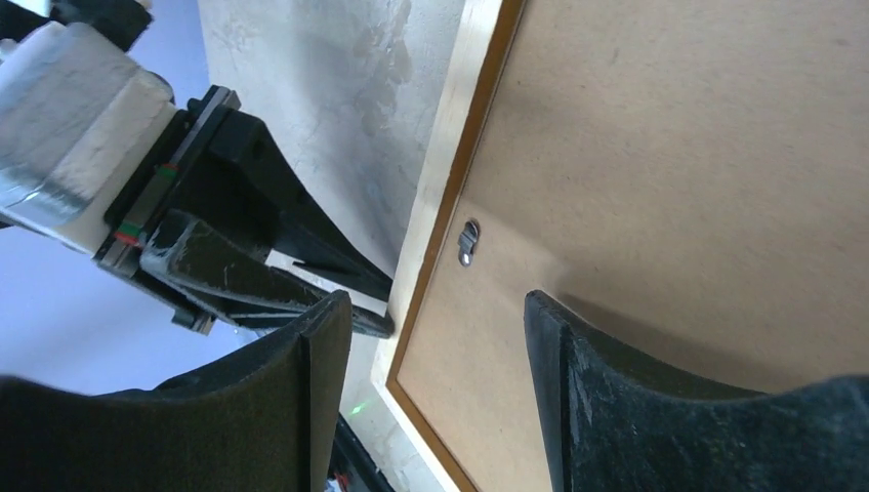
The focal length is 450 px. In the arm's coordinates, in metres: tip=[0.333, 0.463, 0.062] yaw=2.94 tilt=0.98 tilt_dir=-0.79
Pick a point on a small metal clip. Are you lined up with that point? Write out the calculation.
Small metal clip: pixel (468, 236)
Where the gripper would land if it went straight down: (512, 269)
Gap right in the image ≈ -0.022 m
Gap up in the image ≈ 0.008 m
Image right, in the arm's axes = (cos(yaw), sin(yaw)) = (cos(2.94), sin(2.94)) = (-0.980, 0.200)
Image up, in the arm's axes = (-sin(yaw), cos(yaw)) = (-0.200, -0.980)
Move = gap right * image right + gap up * image up = -0.022 * (-0.980, 0.200) + 0.008 * (-0.200, -0.980) = (0.020, -0.012) m
Goal = tip + move = (0.333, 0.463) + (0.020, -0.012) = (0.353, 0.451) m
Length of the move = sqrt(0.020^2 + (-0.012)^2) = 0.023 m
Lined up (within 0.02 m)? 0.023 >= 0.02, so no
